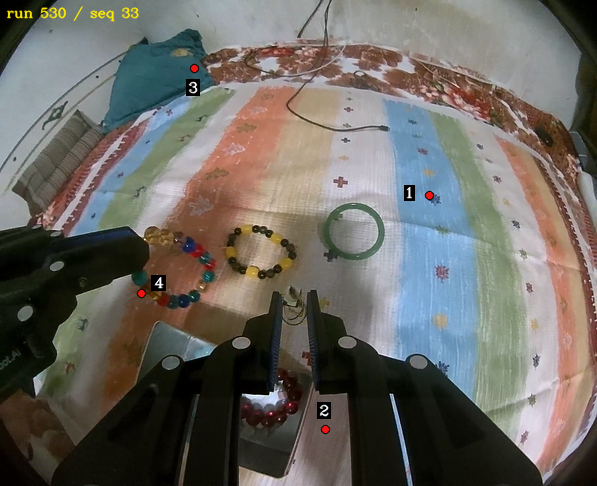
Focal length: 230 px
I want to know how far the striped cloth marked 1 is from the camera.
around 30 centimetres
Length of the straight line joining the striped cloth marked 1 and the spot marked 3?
around 80 centimetres
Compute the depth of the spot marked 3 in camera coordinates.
around 55 centimetres
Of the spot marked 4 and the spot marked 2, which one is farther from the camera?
the spot marked 4
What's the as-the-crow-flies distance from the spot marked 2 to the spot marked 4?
around 26 centimetres
